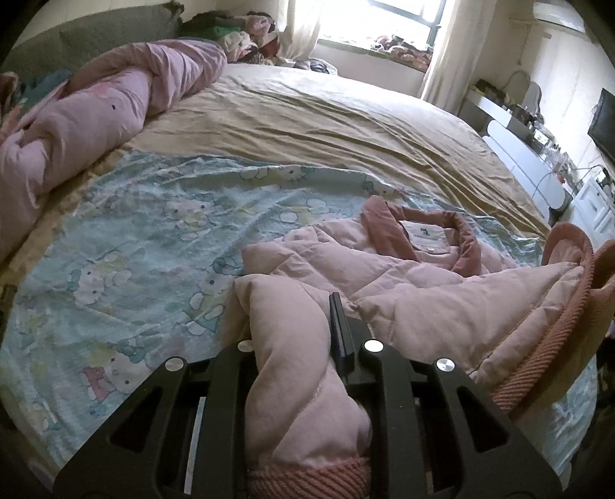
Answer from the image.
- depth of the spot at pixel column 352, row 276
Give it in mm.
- I'd say 236 millimeters.
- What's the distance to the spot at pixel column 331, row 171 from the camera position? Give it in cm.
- 44.7 centimeters.
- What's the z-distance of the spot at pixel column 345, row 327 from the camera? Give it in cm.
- Maybe 9.2 centimeters.
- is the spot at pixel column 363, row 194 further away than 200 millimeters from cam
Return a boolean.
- true
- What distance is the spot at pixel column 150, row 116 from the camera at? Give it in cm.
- 56.6 centimeters from the camera.
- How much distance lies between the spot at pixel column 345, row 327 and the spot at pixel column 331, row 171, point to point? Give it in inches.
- Just about 15.7 inches.
